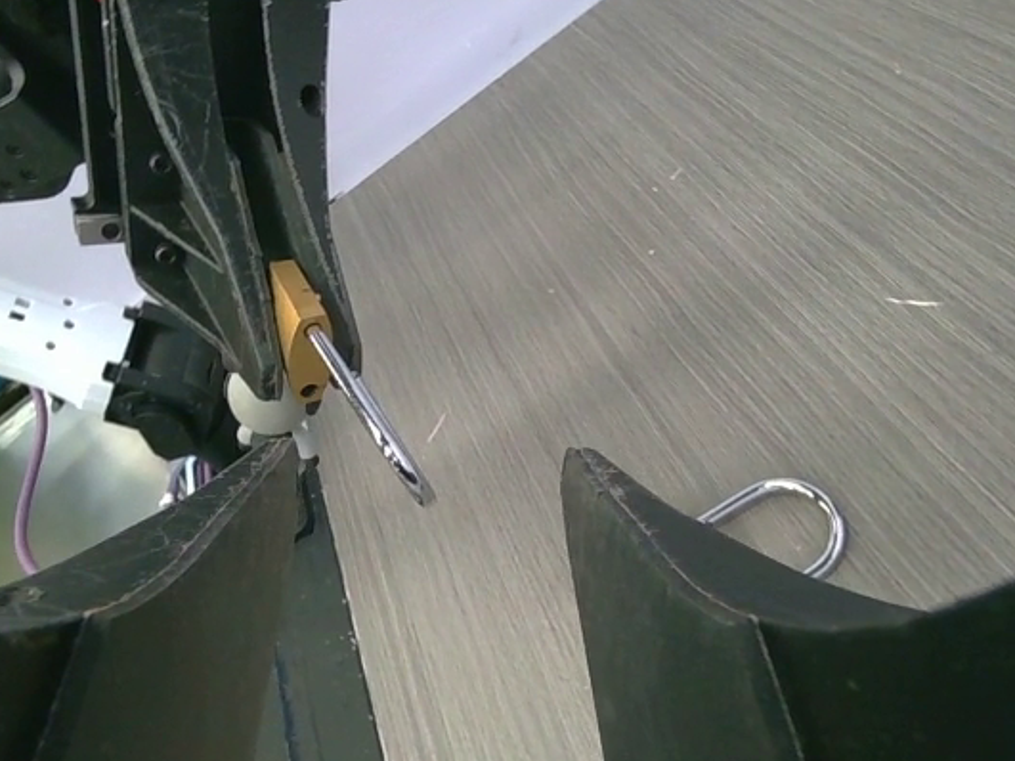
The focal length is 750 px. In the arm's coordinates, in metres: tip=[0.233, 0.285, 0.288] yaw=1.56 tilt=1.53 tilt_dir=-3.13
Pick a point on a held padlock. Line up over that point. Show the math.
Held padlock: pixel (297, 326)
Spot straight below the gripper: (725, 730)
Error right in the image ≈ -0.034 m
Error up in the image ≈ 0.046 m
Image right, in the arm's axes = (cos(yaw), sin(yaw)) = (cos(1.56), sin(1.56)) = (0.011, 1.000)
Image up, in the arm's axes = (-sin(yaw), cos(yaw)) = (-1.000, 0.011)
Move = error right × image right + error up × image up = -0.034 × (0.011, 1.000) + 0.046 × (-1.000, 0.011) = (-0.046, -0.033) m
Target = tip + move = (0.233, 0.285) + (-0.046, -0.033) = (0.187, 0.252) m
Distance to move = √((-0.046)² + (-0.033)²) = 0.057 m
Lined up already (within 0.02 m)? 0.057 ≥ 0.02, so no
